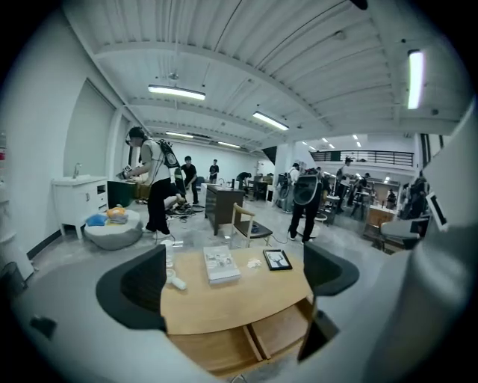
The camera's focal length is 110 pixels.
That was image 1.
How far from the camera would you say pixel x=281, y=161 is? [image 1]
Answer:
4.68 m
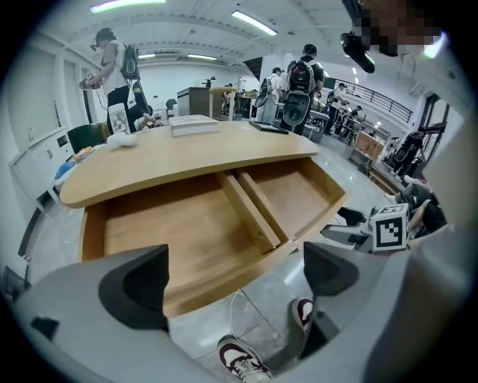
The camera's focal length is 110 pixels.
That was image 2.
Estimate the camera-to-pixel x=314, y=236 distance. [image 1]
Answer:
1.87 m
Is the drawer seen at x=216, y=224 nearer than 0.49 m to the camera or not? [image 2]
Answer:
yes
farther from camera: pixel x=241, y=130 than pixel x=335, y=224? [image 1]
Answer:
yes
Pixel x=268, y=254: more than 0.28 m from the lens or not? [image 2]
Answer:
no
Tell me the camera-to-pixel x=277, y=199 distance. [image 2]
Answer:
0.32 m
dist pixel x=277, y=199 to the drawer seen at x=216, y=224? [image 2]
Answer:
0.19 m
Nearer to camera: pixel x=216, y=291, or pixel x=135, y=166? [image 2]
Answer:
pixel x=216, y=291
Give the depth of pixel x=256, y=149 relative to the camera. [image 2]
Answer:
0.28 m
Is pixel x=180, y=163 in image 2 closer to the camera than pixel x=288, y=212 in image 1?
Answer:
yes
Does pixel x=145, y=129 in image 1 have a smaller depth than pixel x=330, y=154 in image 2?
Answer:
no
